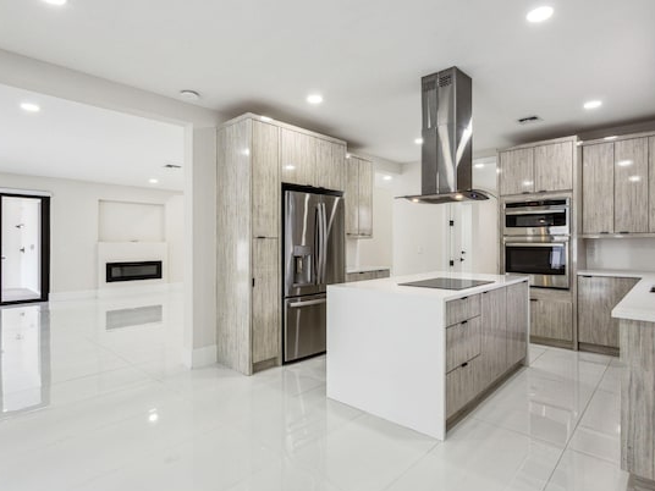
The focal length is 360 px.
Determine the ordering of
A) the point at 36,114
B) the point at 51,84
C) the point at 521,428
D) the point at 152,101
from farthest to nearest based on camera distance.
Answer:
the point at 36,114, the point at 152,101, the point at 51,84, the point at 521,428

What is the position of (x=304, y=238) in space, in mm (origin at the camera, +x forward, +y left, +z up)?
(3860, 236, 73)

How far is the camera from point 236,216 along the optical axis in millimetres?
3567

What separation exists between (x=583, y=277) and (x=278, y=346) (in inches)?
135

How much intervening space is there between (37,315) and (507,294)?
736 centimetres

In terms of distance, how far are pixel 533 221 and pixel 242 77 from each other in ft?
11.7

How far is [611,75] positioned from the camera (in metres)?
2.88

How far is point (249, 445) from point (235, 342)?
144cm

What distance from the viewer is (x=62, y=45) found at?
259cm

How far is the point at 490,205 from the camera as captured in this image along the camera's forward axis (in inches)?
313

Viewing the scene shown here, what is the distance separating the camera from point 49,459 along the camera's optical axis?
216 cm

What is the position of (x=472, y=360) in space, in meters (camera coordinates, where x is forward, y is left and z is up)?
(2.57, -1.05, -0.83)

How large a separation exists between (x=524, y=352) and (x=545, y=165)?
219cm

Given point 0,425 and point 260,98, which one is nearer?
point 0,425

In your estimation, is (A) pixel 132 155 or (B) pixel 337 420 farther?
(A) pixel 132 155

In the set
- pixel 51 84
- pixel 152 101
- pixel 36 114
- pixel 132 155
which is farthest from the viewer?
pixel 132 155

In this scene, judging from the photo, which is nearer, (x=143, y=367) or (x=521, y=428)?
(x=521, y=428)

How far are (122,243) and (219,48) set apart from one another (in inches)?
296

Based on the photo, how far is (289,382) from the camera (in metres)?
3.29

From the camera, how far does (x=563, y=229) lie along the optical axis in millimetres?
4027

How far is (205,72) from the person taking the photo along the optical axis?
2.99m

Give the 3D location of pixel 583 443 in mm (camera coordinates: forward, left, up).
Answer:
(2195, -1586, -1228)

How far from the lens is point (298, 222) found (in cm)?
380
